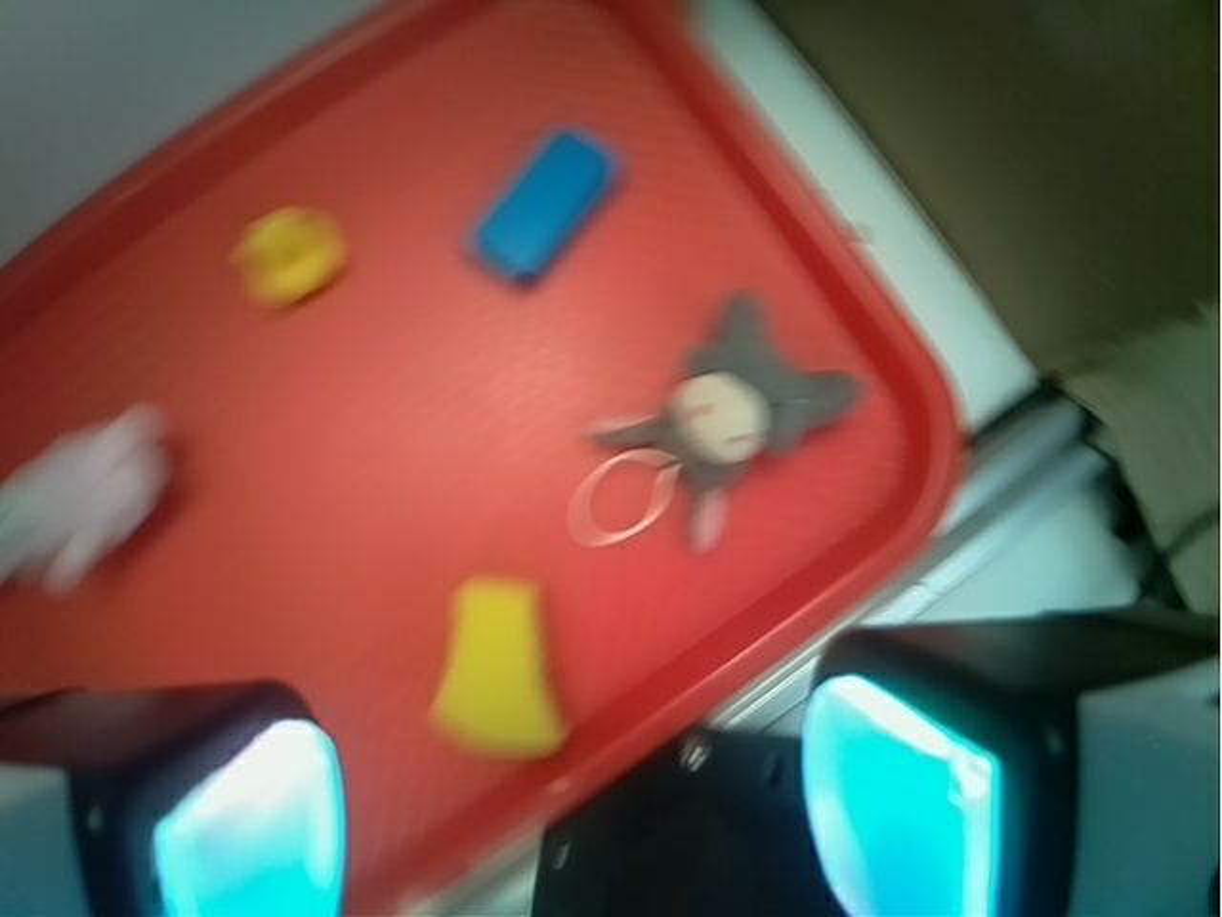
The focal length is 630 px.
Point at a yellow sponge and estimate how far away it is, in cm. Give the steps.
Location: (493, 705)
Edge pixels: (492, 756), (527, 582)
Span in the image = sqrt((527 - 492)^2 + (756 - 582)^2) = 177 px
True span: about 6.0 cm
Distance = focal length * true span / span in the image = 630 * 6.0 / 177 = 21.4 cm
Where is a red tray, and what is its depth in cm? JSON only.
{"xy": [379, 447], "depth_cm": 24.6}
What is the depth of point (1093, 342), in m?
0.22
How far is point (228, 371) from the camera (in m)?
0.25
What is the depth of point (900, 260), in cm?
25.8
